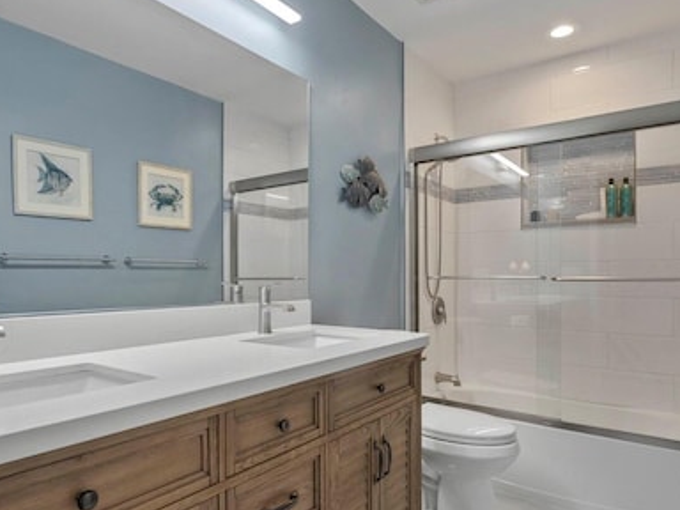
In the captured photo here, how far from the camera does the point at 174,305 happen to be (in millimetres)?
1557

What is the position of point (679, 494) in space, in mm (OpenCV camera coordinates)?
(1408, 1003, 2107)

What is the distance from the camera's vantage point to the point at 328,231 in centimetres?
225

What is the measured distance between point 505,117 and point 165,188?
8.18 feet

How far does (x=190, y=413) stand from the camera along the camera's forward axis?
890 millimetres

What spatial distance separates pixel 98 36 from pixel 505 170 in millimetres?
2321

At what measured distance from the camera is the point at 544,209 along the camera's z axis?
2.95 meters

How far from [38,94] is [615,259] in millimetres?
2793

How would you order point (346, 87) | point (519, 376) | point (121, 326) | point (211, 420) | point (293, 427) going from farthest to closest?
point (519, 376)
point (346, 87)
point (121, 326)
point (293, 427)
point (211, 420)

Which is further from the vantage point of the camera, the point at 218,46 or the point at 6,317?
the point at 218,46

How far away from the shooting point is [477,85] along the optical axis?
3.41 m

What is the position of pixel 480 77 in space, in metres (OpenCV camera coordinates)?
(0.92, -1.17, 3.37)

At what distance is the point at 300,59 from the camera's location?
2096 mm

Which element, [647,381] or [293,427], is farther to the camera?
[647,381]

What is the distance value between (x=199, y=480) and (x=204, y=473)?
16mm

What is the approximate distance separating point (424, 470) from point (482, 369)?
108 cm

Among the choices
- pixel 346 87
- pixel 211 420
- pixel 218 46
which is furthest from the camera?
pixel 346 87

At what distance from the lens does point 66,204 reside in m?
1.28

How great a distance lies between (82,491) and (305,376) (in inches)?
20.7

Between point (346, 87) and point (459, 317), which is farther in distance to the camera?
point (459, 317)

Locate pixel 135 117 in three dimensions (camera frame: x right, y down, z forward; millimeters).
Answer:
(-608, -404, 1460)

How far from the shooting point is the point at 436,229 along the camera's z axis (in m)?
3.10

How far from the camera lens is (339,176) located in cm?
233
